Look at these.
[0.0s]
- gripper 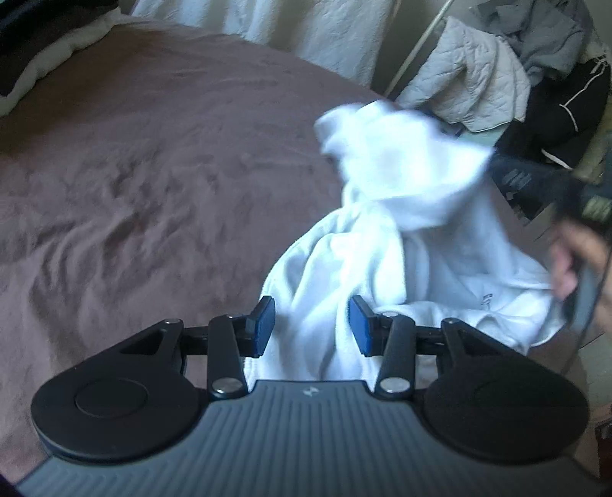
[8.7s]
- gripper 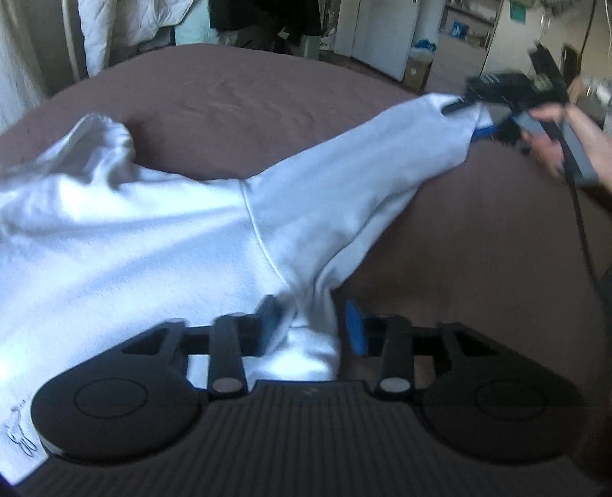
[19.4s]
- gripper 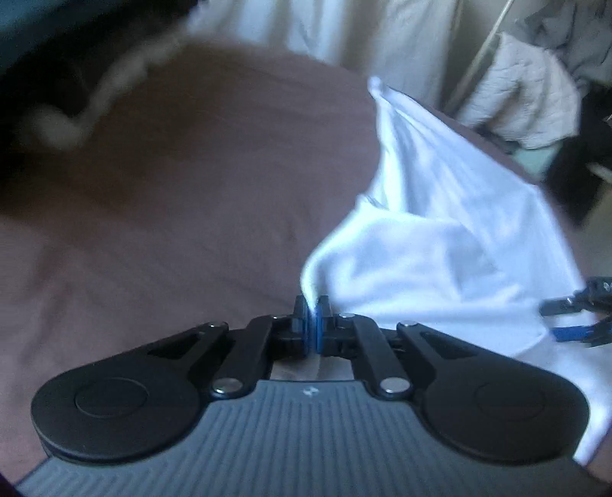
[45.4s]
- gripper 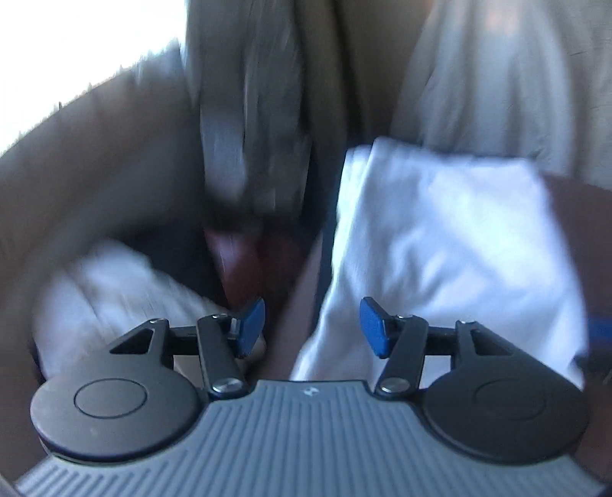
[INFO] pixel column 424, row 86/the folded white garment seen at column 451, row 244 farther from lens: pixel column 424, row 86
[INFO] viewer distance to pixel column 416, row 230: 11in
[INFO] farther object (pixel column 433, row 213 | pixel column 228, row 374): pixel column 433, row 213
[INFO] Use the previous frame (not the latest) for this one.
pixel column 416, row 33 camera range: 26in
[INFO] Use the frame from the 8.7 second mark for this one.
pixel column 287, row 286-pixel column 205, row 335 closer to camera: pixel column 205, row 335
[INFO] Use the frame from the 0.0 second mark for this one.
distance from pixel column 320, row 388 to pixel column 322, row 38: 38in
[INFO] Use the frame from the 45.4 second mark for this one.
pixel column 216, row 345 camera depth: 3in
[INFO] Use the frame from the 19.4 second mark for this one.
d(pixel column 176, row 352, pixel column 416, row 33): 39in
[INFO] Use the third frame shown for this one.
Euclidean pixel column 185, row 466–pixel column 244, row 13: 38in
